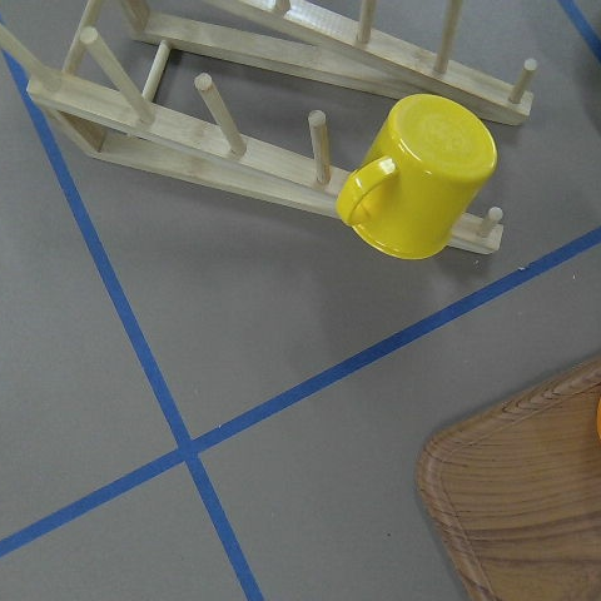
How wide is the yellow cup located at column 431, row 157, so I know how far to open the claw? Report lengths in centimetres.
6 centimetres
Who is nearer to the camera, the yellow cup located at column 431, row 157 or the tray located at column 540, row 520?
the yellow cup
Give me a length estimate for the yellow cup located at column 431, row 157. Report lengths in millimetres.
94 millimetres
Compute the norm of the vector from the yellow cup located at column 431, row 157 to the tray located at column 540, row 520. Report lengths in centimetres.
24 centimetres
